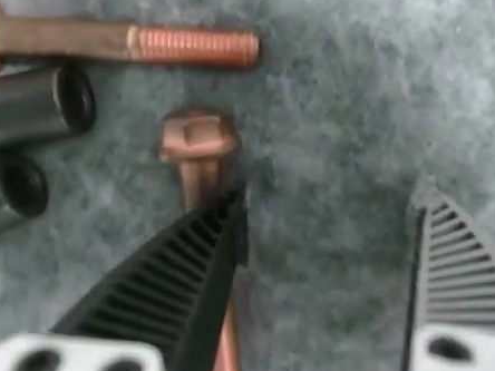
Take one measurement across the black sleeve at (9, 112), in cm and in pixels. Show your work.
True span ≈ 1.6 cm
Edge pixels: (2, 77), (16, 147)
Span in the image = √((16 − 2)² + (147 − 77)²) = 71 px
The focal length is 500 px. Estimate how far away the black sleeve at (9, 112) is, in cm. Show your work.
Distance = focal length × true span / span in the image = 500 × 1.6 / 71 = 11.3 cm
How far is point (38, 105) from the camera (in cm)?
11.1
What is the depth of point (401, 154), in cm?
11.6
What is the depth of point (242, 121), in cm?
12.0
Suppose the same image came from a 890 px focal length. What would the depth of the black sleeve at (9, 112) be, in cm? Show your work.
Distance = focal length × true span / span in the image = 890 × 1.6 / 71 = 20.1 cm
